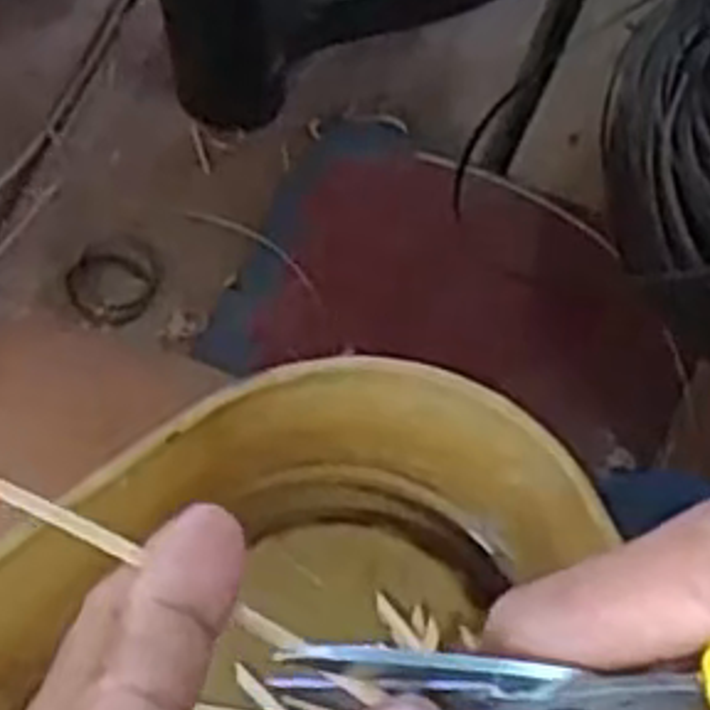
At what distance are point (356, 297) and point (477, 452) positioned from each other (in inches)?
22.88

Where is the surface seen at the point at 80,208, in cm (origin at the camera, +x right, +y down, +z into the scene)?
(-19.6, -10.4, 100.7)

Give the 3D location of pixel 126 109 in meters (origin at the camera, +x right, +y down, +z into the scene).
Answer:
(-0.167, -0.179, 1.040)

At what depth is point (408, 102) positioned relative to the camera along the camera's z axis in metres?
1.062

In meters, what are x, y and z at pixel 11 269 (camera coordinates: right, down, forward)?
(-0.242, -0.059, 0.990)

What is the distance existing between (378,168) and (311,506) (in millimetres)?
649

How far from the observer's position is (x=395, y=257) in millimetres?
947

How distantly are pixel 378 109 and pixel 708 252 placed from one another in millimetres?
317

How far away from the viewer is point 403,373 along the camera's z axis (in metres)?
0.350

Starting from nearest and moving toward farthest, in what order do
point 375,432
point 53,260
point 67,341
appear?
point 375,432, point 67,341, point 53,260

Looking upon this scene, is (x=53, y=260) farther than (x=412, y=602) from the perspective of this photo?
Yes

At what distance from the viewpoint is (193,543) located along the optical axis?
9.94 inches

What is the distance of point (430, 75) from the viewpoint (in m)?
1.073

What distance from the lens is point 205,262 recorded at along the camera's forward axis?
98.5 centimetres

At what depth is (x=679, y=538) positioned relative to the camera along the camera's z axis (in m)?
0.247

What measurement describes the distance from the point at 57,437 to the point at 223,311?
0.567m

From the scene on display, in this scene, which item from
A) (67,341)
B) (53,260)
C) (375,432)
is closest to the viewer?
(375,432)

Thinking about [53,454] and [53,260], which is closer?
[53,454]

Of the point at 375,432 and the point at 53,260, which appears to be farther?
the point at 53,260

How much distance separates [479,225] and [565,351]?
0.103 metres

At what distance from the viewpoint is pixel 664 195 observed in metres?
0.850

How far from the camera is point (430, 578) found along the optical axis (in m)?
0.377

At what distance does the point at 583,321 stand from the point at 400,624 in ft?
1.899
